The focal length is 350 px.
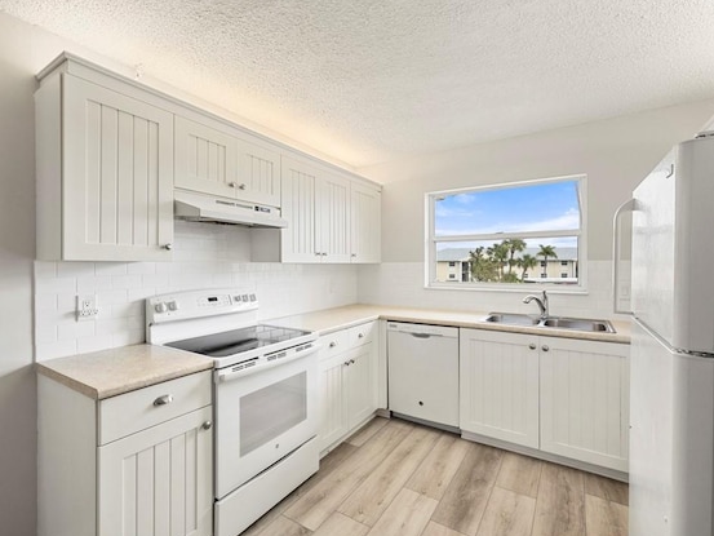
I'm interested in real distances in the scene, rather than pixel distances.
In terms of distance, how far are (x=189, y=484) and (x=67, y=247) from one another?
3.88 ft

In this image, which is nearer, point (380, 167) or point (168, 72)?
point (168, 72)

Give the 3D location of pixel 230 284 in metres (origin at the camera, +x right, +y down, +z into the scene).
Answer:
(-0.93, 0.12, 2.53)

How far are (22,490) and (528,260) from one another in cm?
367

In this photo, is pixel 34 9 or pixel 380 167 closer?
pixel 34 9

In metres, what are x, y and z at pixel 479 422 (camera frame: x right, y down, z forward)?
(0.93, 1.17, 2.65)

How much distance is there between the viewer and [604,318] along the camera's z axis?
276 cm

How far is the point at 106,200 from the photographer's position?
1.61 meters

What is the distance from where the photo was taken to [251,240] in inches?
106

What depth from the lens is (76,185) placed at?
4.95ft

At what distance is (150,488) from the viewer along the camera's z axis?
4.70 feet

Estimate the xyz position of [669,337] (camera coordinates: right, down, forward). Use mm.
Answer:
(804, 179, 910)

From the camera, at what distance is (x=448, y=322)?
8.97 feet

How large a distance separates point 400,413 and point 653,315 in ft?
7.65

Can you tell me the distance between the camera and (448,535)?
70.0 inches

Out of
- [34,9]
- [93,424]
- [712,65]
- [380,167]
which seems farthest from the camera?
[380,167]

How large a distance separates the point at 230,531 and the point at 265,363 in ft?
2.66

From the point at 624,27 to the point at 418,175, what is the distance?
6.61ft

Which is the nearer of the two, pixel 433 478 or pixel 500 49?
pixel 500 49

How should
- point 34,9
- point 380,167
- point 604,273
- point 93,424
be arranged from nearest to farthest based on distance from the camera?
point 93,424 → point 34,9 → point 604,273 → point 380,167

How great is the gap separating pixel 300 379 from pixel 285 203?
4.10ft

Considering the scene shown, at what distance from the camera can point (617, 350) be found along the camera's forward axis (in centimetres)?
218

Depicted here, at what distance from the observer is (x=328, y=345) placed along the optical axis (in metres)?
2.49
